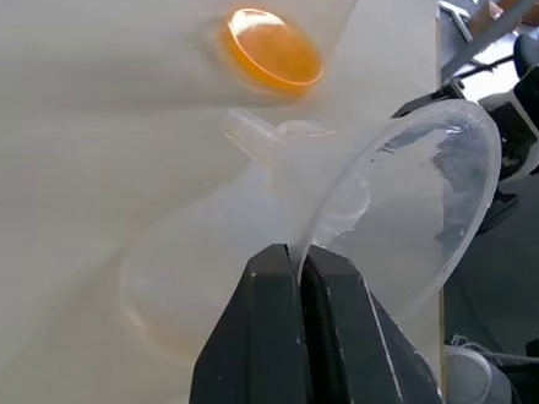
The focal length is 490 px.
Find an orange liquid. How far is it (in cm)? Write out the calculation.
Position in the image: (275, 53)
Edges: (224, 25), (320, 77)
Size in the image = √((320 − 224)² + (77 − 25)²) = 109 px
Physical size ≈ 9.1 cm
Distance = focal length × physical size ÷ size in the image = 490 × 9.1 ÷ 109 = 40.9 cm
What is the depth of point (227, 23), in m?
0.402
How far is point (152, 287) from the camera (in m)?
0.258
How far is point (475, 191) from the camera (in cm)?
14.5
